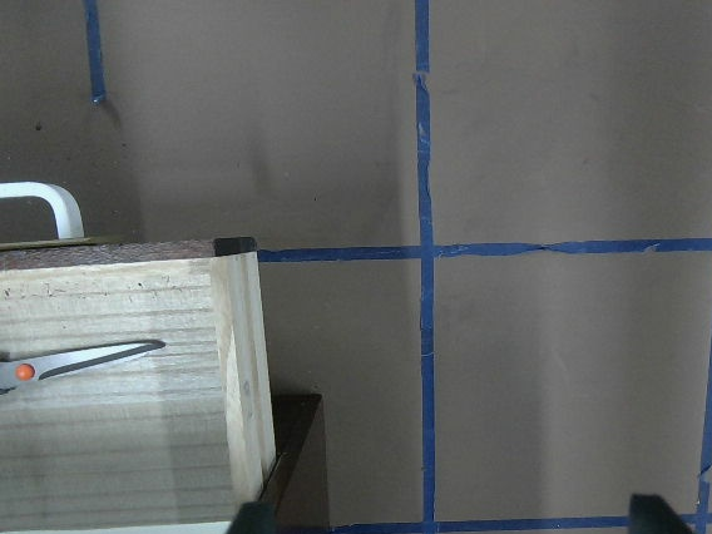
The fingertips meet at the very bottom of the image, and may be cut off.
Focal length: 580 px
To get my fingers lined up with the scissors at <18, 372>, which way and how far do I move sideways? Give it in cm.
24.3 cm left to line up with the scissors at <18, 372>.
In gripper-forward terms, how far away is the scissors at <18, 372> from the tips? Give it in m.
Something like 0.187 m.
